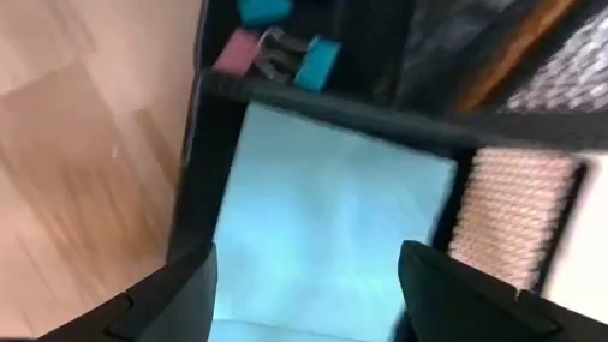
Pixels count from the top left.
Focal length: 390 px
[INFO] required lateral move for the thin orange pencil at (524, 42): right
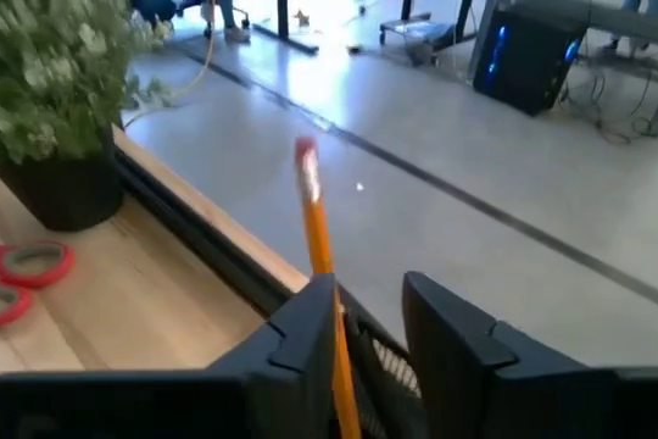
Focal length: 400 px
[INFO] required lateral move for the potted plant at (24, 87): left
